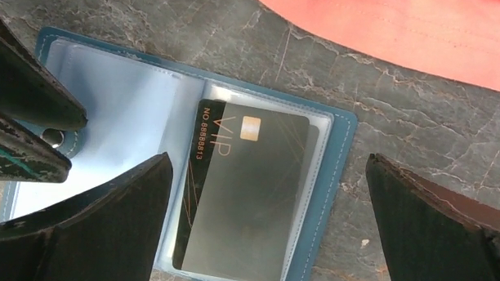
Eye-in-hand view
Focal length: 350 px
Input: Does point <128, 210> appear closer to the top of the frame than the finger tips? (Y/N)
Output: N.
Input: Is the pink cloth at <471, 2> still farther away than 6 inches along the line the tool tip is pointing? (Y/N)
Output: N.
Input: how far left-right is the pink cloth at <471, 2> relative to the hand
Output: 99 millimetres to the right.
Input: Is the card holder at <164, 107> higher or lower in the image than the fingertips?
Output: Higher.
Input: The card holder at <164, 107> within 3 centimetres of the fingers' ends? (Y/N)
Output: N.
